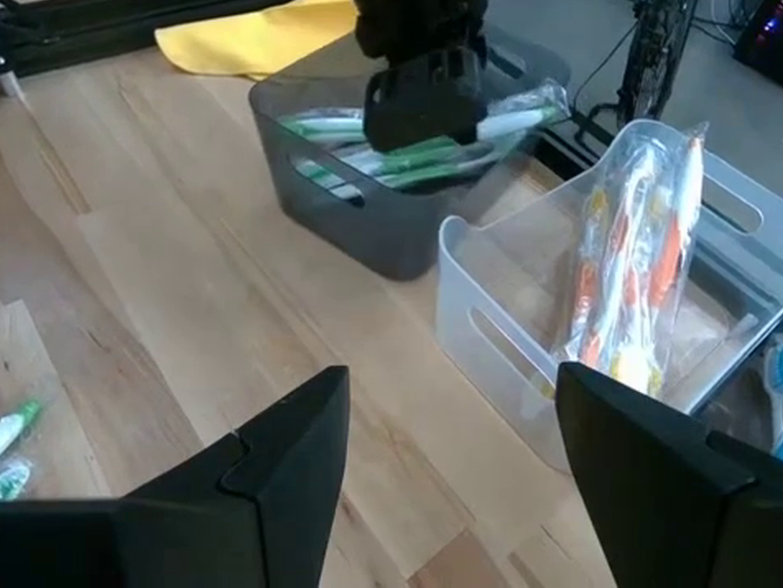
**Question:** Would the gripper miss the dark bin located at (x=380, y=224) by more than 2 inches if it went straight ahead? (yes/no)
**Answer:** no

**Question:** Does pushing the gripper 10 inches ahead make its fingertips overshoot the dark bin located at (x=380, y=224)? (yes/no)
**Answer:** yes

